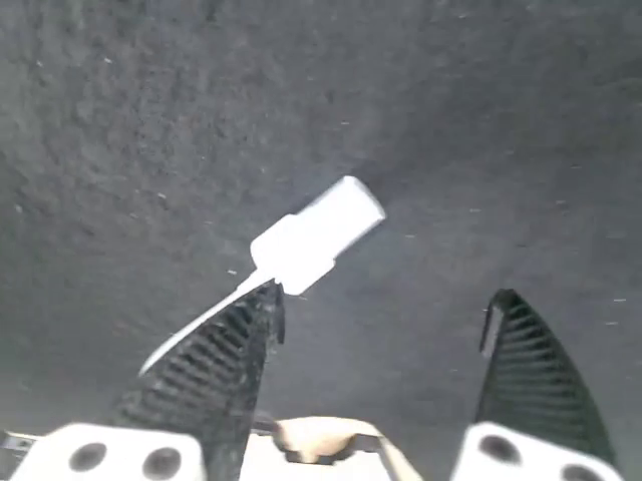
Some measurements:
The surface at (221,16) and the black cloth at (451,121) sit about 7.6 cm from each other.
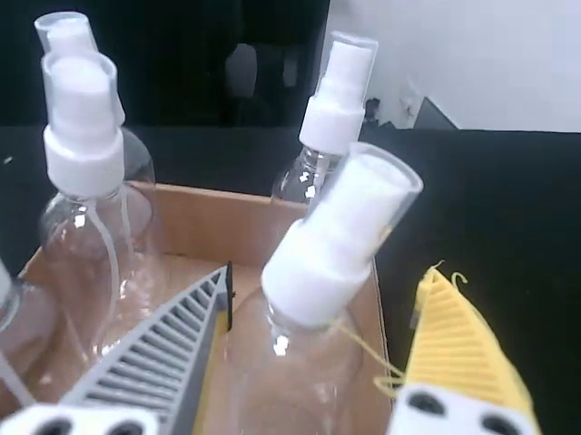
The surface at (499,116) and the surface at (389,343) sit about 101.7 cm from each other.
